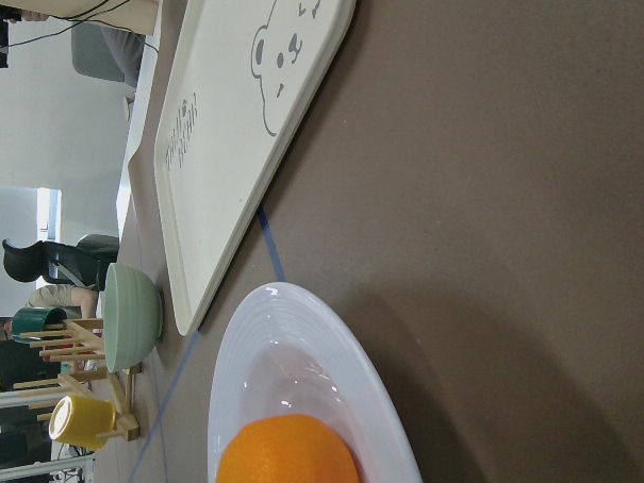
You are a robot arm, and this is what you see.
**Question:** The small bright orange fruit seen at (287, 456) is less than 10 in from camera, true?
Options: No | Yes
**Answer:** Yes

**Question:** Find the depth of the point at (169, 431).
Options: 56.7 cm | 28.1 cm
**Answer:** 56.7 cm

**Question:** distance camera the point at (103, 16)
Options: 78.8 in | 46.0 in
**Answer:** 46.0 in

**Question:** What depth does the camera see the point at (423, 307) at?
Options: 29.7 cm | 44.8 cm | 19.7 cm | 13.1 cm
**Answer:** 19.7 cm

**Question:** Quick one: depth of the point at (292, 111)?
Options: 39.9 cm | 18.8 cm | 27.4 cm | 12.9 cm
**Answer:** 27.4 cm

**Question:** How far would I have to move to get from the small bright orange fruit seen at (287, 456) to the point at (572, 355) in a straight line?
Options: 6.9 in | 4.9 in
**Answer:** 4.9 in

